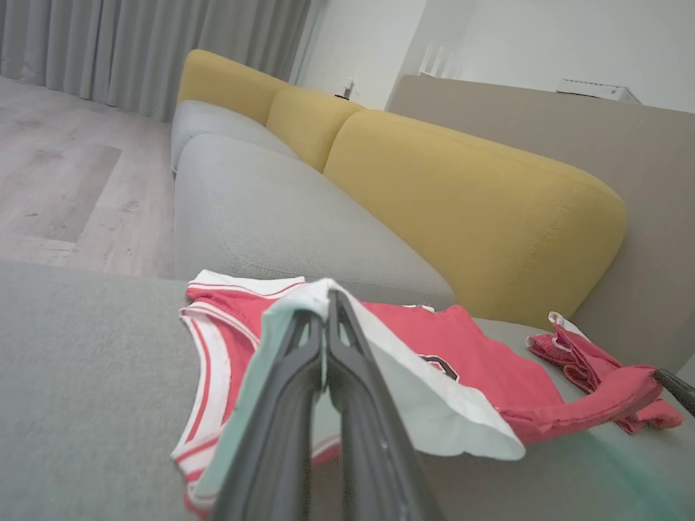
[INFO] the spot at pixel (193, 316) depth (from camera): 31.6 cm
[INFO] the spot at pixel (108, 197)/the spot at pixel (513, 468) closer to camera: The spot at pixel (513, 468)
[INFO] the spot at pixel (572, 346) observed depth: 48.9 cm
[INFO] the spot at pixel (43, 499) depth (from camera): 14.7 cm
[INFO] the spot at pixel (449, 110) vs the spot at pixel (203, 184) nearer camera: The spot at pixel (203, 184)
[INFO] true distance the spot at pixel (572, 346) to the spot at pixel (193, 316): 48.3 cm
